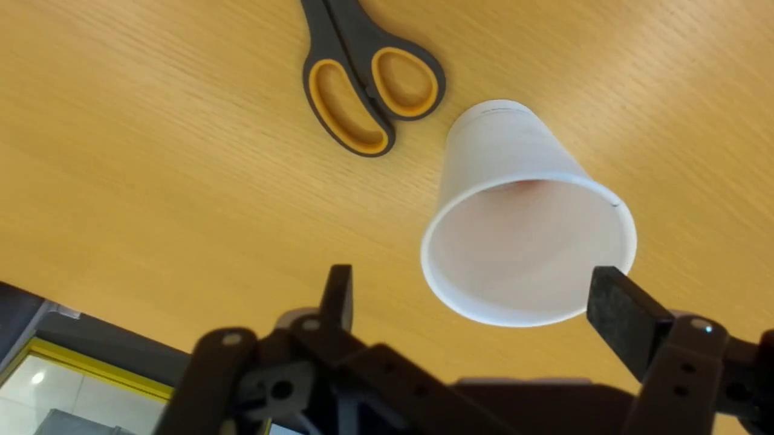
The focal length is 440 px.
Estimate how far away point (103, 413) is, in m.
2.017
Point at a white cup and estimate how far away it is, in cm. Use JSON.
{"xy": [530, 224], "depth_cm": 25.2}
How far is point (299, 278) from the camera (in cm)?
34.7
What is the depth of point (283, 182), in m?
0.297
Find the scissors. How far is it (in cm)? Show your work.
Location: (353, 43)
Endpoints: (319, 121), (385, 30)
Size in the image = sqrt((385 - 319)**2 + (121 - 30)**2) = 112 px
Physical size ~ 6.2 cm
Depth = focal length * physical size / size in the image = 440 * 6.2 / 112 = 24.4 cm
